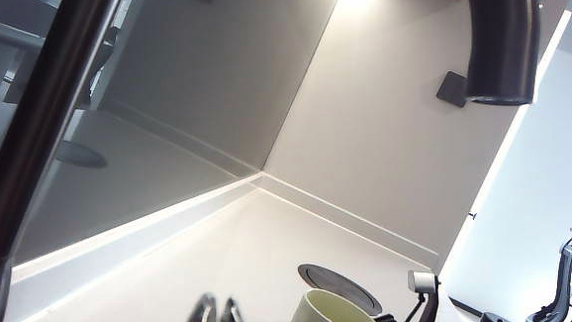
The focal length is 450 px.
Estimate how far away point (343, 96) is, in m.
1.39
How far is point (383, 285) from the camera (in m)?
0.98
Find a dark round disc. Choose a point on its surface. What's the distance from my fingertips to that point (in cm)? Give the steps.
Where the fingertips would meet: at (219, 314), depth ~ 9.5 cm
Dark round disc: at (322, 278), depth ~ 84.3 cm
Ahead = object depth - fingertip depth = 84.3 - 9.5 = 74.8 cm
Right of the fingertips ~ 11.9 cm
Down from the fingertips ~ 23.4 cm
Straight-line distance = sqrt(ahead**2 + right**2 + down**2) = sqrt(74.8**2 + 11.9**2 + 23.4**2) = 79.3 cm
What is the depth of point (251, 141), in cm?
111.0
